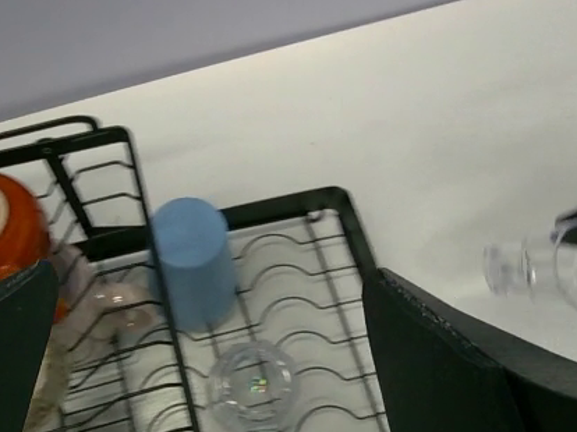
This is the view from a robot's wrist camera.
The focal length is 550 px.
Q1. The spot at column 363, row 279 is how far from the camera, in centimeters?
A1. 56.4

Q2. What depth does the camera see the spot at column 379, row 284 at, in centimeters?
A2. 13.9

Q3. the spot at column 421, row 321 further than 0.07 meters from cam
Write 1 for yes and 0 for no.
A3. 1

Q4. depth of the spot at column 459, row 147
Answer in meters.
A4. 0.669

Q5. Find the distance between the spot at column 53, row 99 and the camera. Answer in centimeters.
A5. 62.2

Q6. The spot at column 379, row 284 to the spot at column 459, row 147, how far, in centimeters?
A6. 56.8

